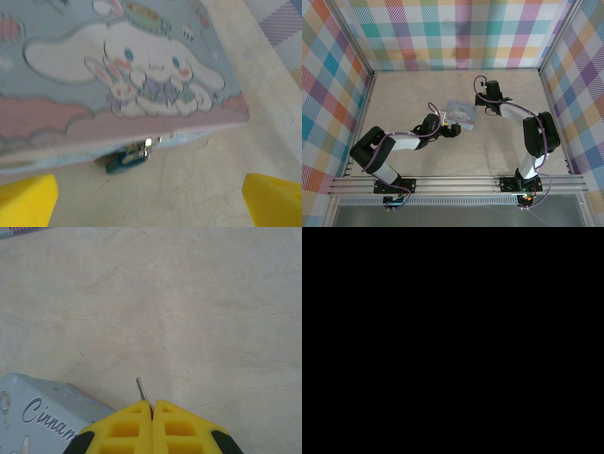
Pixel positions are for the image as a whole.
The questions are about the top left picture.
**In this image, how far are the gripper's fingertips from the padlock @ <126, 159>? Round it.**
3 centimeters

